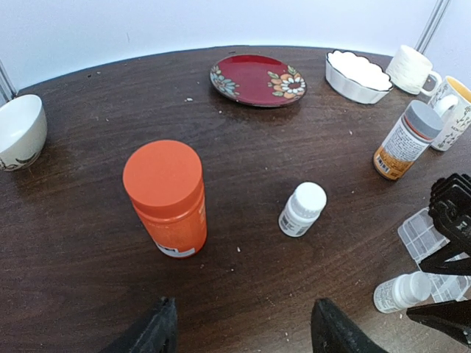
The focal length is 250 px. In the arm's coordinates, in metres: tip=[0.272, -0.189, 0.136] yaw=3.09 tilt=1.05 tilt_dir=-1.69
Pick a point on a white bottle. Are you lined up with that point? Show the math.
White bottle: at (305, 206)
Where the gripper would land, going straight down: (229, 326)
Error right in the image ≈ 0.057 m
Error up in the image ≈ 0.092 m
Image right, in the arm's axes = (cos(yaw), sin(yaw)) = (cos(3.09), sin(3.09)) = (-0.999, 0.052)
Image up, in the arm's axes = (-sin(yaw), cos(yaw)) = (-0.052, -0.999)
Move = error right × image right + error up × image up = 0.057 × (-0.999, 0.052) + 0.092 × (-0.052, -0.999) = (-0.062, -0.089) m
Goal = tip + move = (0.272, -0.189) + (-0.062, -0.089) = (0.210, -0.278) m
Distance to move = √((-0.062)² + (-0.089)²) = 0.108 m
Lined up (within 0.02 m)? 0.108 ≥ 0.02, so no
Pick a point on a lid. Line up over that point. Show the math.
Lid: at (163, 174)
Where the gripper would land, going straight down: (229, 326)
Error right in the image ≈ -0.050 m
Error up in the image ≈ 0.079 m
Image right, in the arm's axes = (cos(yaw), sin(yaw)) = (cos(3.09), sin(3.09)) = (-0.999, 0.052)
Image up, in the arm's axes = (-sin(yaw), cos(yaw)) = (-0.052, -0.999)
Move = error right × image right + error up × image up = -0.050 × (-0.999, 0.052) + 0.079 × (-0.052, -0.999) = (0.046, -0.082) m
Goal = tip + move = (0.272, -0.189) + (0.046, -0.082) = (0.318, -0.271) m
Distance to move = √(0.046² + (-0.082)²) = 0.094 m
Already lined up (within 0.02 m)? 0.094 ≥ 0.02, so no
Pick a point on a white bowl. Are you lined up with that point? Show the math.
White bowl: at (347, 87)
Where the gripper would land, going straight down: (229, 326)
Error right in the image ≈ 0.189 m
Error up in the image ≈ 0.350 m
Image right, in the arm's axes = (cos(yaw), sin(yaw)) = (cos(3.09), sin(3.09)) = (-0.999, 0.052)
Image up, in the arm's axes = (-sin(yaw), cos(yaw)) = (-0.052, -0.999)
Move = error right × image right + error up × image up = 0.189 × (-0.999, 0.052) + 0.350 × (-0.052, -0.999) = (-0.207, -0.340) m
Goal = tip + move = (0.272, -0.189) + (-0.207, -0.340) = (0.065, -0.529) m
Distance to move = √((-0.207)² + (-0.340)²) = 0.398 m
Lined up (within 0.02 m)? 0.398 ≥ 0.02, so no
